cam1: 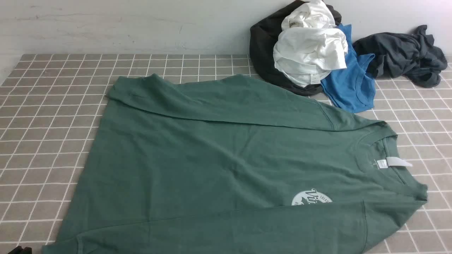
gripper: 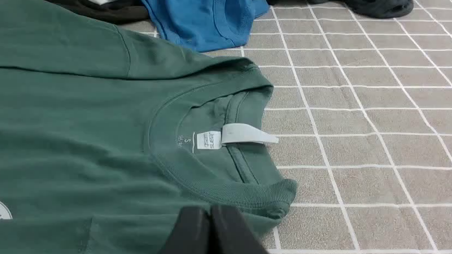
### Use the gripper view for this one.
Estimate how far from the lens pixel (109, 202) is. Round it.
33 centimeters

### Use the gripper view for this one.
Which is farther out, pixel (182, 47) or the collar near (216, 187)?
pixel (182, 47)

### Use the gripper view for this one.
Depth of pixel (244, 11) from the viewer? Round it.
52 centimeters

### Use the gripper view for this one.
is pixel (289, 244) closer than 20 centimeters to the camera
no

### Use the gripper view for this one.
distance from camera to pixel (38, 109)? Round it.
41 centimeters

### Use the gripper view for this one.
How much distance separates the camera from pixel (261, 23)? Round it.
54 centimeters

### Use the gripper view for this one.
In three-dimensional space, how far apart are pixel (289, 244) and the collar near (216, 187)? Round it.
6 centimeters

